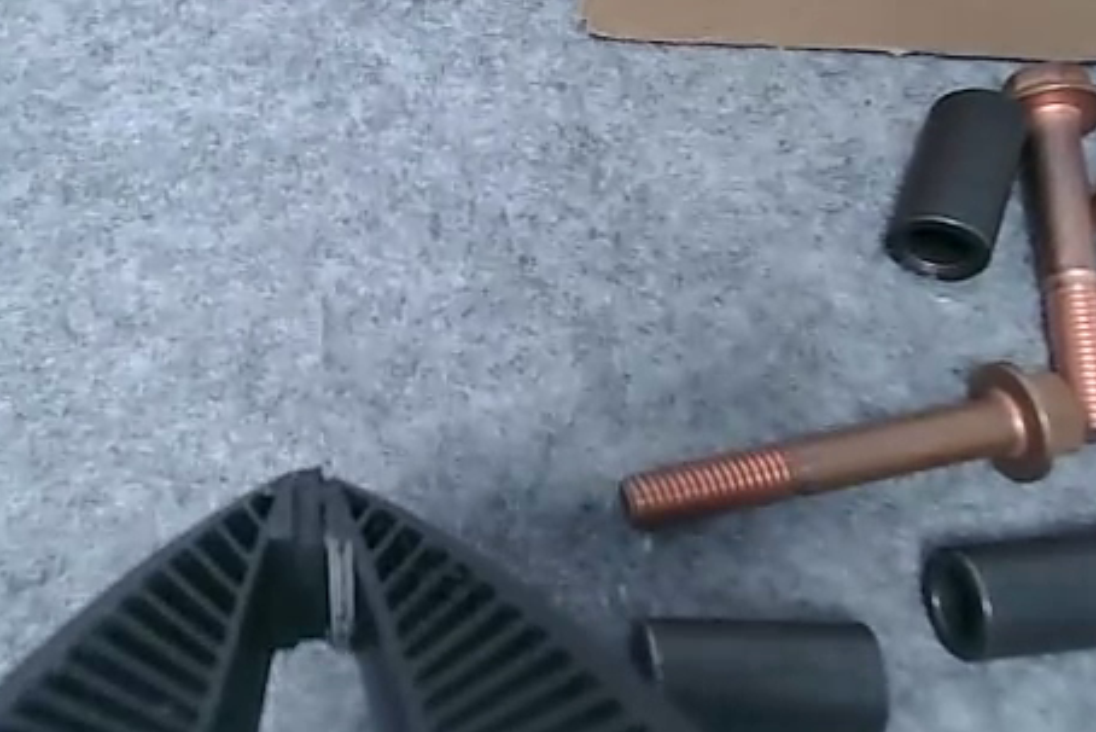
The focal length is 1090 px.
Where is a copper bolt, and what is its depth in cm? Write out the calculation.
Pixel: (1017, 419)
Edges: (674, 464), (1081, 413)
Span in pixels = sqrt((1081 - 674)^2 + (464 - 413)^2) = 410 px
Real span ≈ 6.6 cm
Depth = focal length * real span / span in pixels = 1090 * 6.6 / 410 = 17.5 cm
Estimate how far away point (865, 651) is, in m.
0.158
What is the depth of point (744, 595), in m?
0.178
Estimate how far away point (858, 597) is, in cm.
17.8
